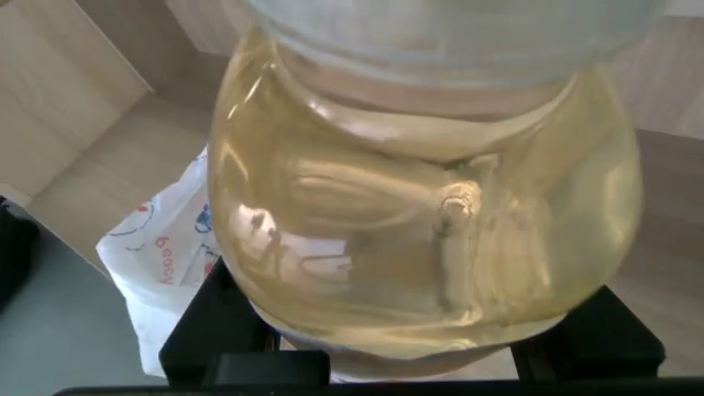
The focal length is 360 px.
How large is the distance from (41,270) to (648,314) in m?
2.090

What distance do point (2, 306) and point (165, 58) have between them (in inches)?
58.92

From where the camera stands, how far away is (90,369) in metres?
1.244

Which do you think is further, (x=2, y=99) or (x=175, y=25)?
(x=175, y=25)

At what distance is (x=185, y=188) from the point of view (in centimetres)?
46.5

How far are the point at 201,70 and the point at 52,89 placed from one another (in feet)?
0.900

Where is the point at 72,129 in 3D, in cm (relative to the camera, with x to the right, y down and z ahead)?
(-55.0, -13.0, 69.6)

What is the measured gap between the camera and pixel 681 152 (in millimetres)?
419

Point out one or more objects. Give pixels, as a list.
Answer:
- bottle (440, 198)

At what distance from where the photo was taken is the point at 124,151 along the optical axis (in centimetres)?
68.7

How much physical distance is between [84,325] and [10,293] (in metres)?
0.468

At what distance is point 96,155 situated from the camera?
701 mm

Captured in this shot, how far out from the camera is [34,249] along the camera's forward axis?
5.423 feet

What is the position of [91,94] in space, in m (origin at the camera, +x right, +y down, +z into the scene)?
(-0.516, -0.201, 0.702)

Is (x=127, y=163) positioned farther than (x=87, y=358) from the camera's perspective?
No

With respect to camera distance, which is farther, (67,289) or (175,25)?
(67,289)

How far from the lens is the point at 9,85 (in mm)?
609

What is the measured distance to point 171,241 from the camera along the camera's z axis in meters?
0.464
